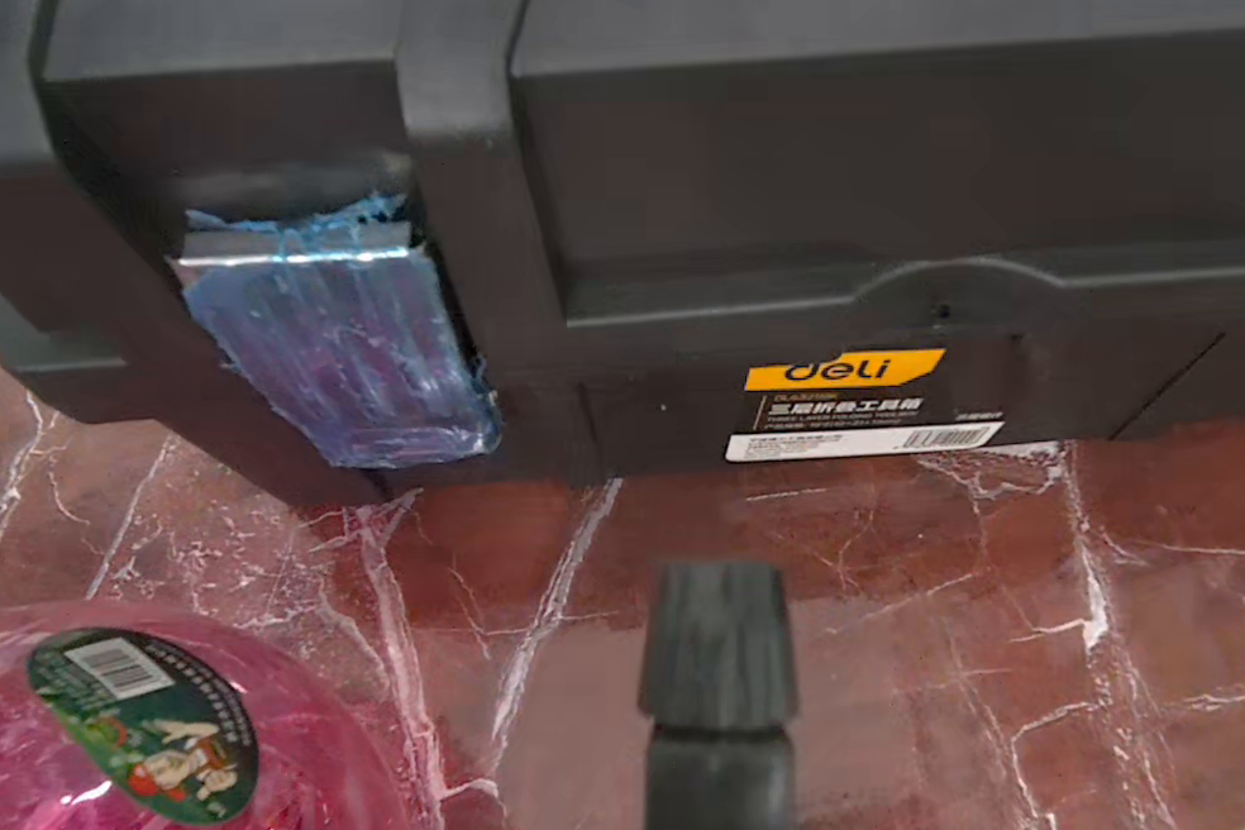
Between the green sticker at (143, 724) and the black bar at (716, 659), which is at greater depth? the green sticker
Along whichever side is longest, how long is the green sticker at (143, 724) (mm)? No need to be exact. 47 mm
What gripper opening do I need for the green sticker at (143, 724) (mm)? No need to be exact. 28 mm
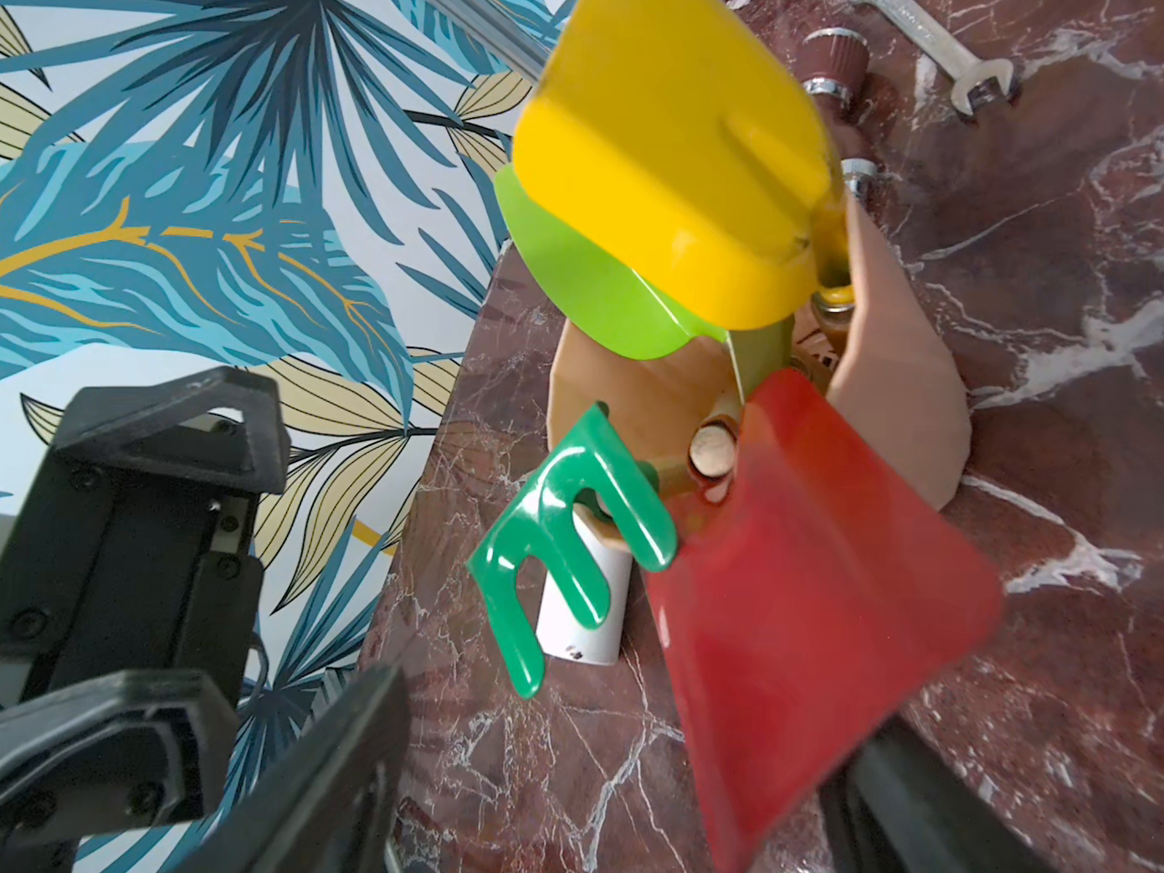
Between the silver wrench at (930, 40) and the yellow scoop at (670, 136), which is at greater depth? the silver wrench
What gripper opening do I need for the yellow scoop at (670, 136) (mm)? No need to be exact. 82 mm
